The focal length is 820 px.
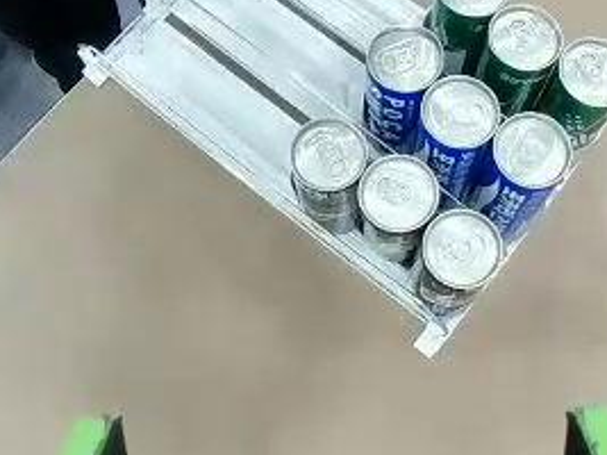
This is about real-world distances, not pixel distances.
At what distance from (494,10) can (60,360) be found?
0.425 m

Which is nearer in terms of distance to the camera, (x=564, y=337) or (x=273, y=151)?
(x=564, y=337)

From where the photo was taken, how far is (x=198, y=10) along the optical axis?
0.697 metres

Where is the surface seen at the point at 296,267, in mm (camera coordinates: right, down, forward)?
(-5, 31, 641)

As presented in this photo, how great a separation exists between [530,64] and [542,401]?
0.258 metres

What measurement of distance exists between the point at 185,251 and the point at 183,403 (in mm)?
121

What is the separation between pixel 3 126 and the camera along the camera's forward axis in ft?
5.427

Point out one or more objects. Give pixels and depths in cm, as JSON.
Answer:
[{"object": "cans", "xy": [460, 108], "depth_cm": 51.5}]

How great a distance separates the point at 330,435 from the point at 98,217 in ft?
0.840

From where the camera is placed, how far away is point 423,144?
0.539 metres

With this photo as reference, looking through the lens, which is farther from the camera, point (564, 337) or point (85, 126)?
point (85, 126)

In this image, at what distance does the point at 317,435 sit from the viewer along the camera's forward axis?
23.91 inches

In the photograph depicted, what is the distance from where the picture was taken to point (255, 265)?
0.644 m

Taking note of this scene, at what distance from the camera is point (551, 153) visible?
1.650ft

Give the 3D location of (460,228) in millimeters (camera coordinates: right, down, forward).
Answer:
(99, 1, 511)

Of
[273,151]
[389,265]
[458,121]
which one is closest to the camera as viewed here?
[458,121]

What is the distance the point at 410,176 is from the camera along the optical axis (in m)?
0.521

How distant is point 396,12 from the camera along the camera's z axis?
0.686 metres
